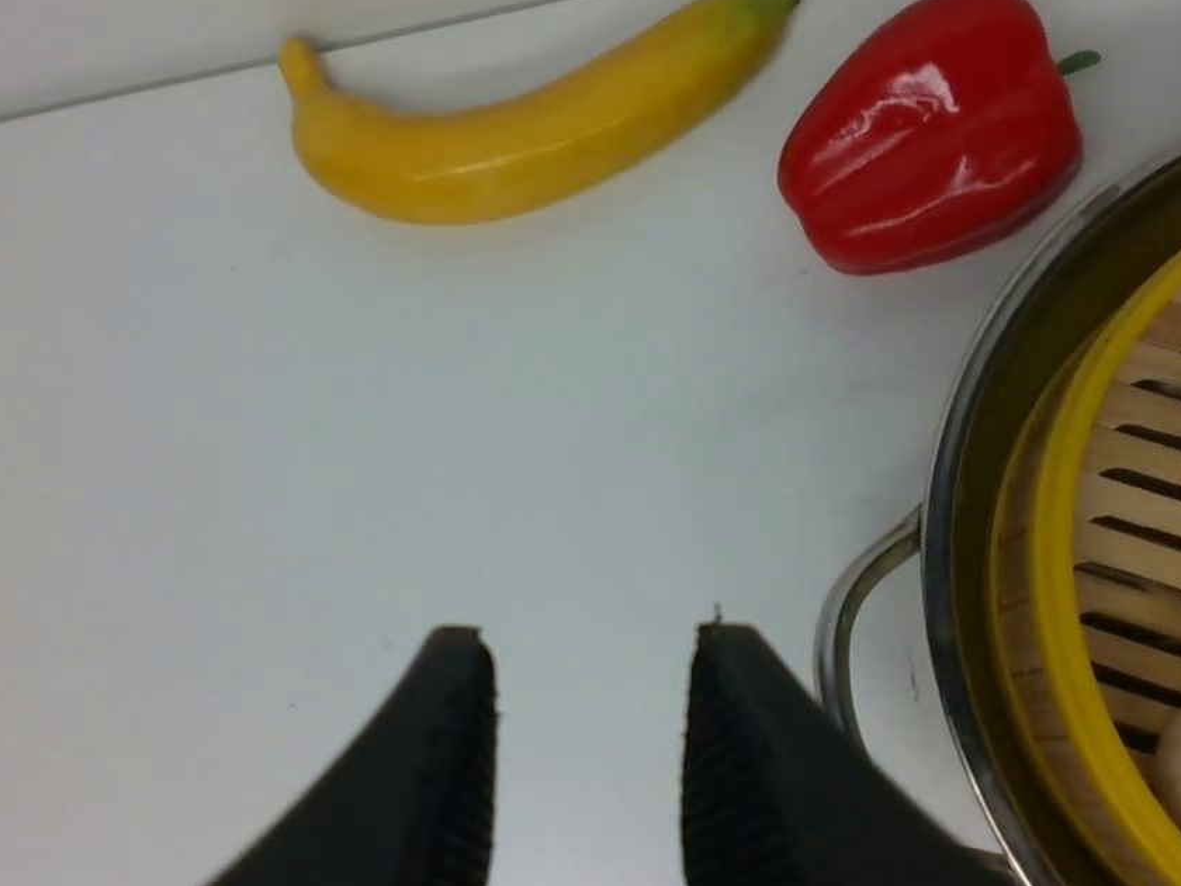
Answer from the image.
| gripper opening for the red pepper (millimeters) | 91 |
| the red pepper z-depth (millimeters) | 374 |
